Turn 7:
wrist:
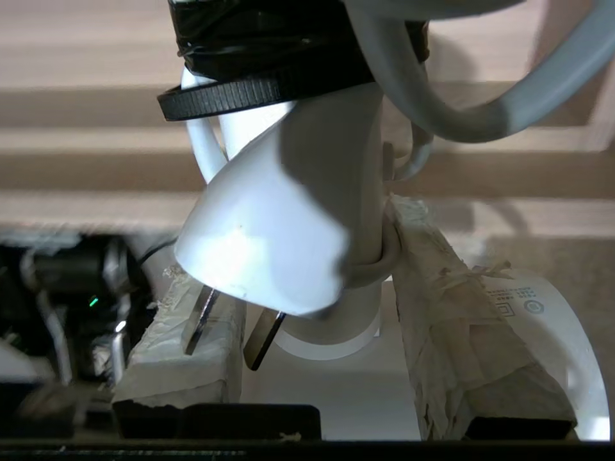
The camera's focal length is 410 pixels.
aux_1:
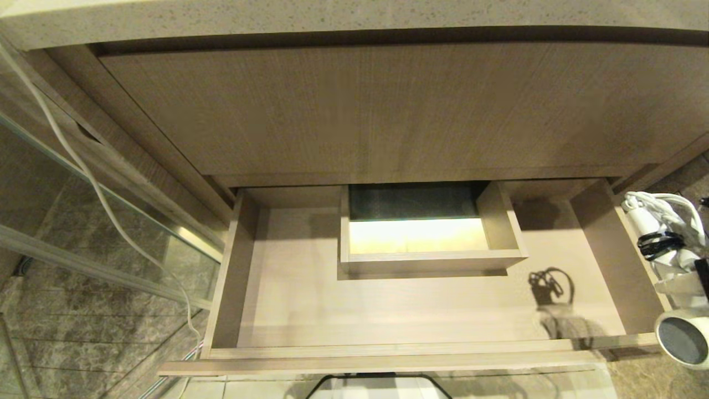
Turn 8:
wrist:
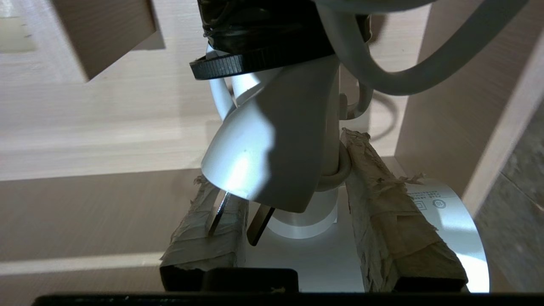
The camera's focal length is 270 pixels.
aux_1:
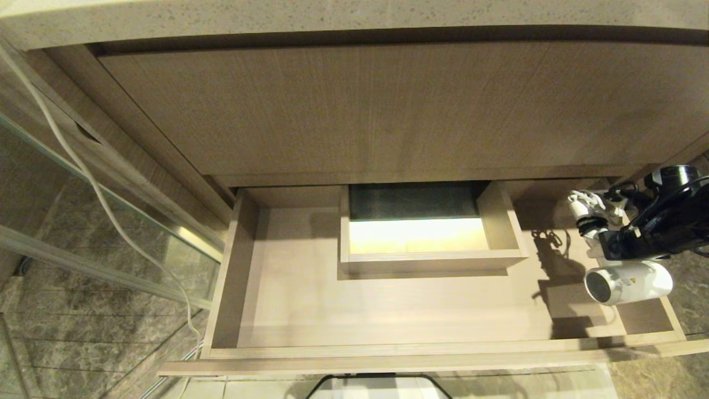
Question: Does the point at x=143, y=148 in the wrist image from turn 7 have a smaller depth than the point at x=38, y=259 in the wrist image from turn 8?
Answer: No.

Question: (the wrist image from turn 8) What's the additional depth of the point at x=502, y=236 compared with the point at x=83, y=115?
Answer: Approximately 4.6 centimetres.

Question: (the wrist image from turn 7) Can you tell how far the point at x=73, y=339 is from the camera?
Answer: Approximately 74.7 centimetres.

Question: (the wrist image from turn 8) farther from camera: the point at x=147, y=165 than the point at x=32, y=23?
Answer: Yes.

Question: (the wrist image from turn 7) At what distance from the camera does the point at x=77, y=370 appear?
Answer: Approximately 78.8 centimetres.

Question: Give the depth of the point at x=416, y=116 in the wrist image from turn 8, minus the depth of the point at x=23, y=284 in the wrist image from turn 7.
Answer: -42.0 centimetres.

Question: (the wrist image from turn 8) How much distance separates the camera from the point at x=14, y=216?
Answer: Approximately 30.6 centimetres.

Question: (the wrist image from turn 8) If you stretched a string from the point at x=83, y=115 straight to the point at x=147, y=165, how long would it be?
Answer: Approximately 8.0 centimetres.

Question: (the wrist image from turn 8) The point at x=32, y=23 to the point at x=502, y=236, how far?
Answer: Approximately 46.2 centimetres.

